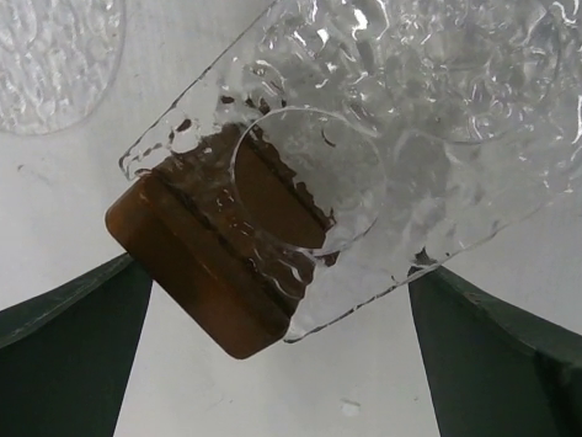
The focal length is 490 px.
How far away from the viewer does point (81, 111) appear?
208mm

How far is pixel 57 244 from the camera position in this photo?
0.248m

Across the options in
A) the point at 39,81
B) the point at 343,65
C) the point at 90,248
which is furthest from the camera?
the point at 90,248

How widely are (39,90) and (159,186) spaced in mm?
126

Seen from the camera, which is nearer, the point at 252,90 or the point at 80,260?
the point at 252,90

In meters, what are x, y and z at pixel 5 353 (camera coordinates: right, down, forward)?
(-0.046, 0.022, 0.077)

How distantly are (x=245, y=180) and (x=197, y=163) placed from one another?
0.013 metres

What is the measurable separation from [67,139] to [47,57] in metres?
0.036

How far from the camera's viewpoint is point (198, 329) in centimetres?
25.0

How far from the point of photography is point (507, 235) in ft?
0.616

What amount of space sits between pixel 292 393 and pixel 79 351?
0.560ft

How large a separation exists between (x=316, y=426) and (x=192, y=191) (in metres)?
0.189

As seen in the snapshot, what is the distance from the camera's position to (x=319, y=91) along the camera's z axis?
0.360 feet

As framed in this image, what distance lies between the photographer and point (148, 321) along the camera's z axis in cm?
25.7

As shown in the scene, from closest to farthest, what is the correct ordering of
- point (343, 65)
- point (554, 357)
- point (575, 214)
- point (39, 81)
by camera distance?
point (554, 357) < point (343, 65) < point (575, 214) < point (39, 81)

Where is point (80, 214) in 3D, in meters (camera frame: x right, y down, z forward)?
(-0.102, -0.002, 0.235)

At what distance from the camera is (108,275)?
122 millimetres

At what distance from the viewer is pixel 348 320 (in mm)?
225

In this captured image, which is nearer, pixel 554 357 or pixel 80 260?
pixel 554 357

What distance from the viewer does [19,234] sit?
25.2cm

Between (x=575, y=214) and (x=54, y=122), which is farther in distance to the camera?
(x=54, y=122)

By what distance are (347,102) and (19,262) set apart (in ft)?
0.742

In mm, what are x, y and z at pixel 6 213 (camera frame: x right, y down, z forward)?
(-146, -3, 247)
